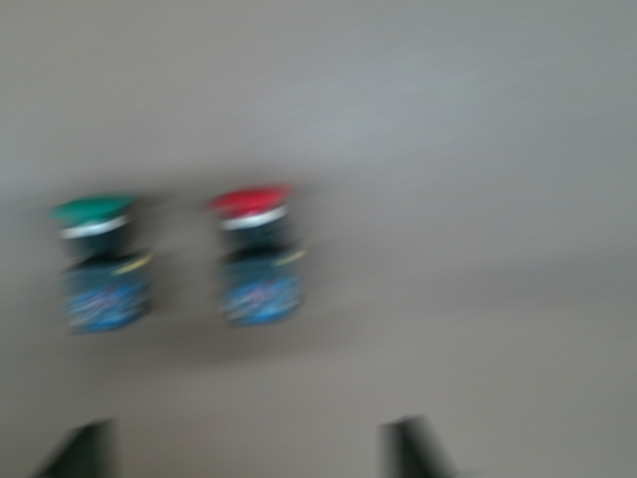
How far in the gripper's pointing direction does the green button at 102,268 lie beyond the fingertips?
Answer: About 5.2 inches.
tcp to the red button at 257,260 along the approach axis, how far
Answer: About 5.1 inches.
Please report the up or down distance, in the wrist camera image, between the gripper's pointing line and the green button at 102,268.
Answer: Up by 1.5 inches.
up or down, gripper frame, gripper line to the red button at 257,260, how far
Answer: Up by 1.7 inches.
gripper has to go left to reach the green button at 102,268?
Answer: Yes.
